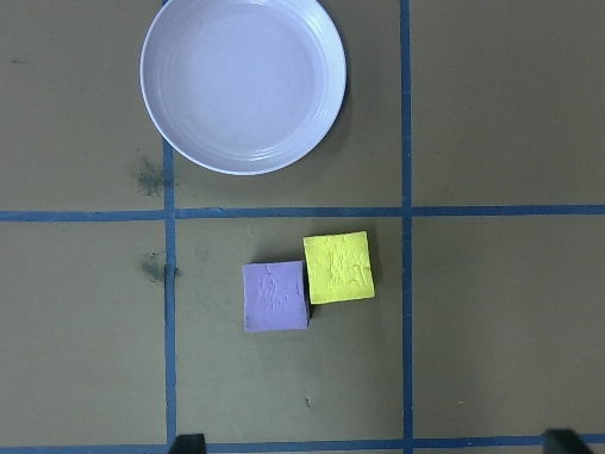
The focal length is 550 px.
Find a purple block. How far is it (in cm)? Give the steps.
Pixel: (274, 292)
Edge pixels: (273, 263), (277, 329)
Size in the image = √((277 − 273)² + (329 − 263)²) = 66 px
Actual size ≈ 6.0 cm
Depth = focal length × actual size ÷ size in the image = 550 × 6.0 ÷ 66 = 50.0 cm
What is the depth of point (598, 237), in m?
0.570
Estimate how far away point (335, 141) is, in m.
0.562
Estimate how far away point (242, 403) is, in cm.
55.9
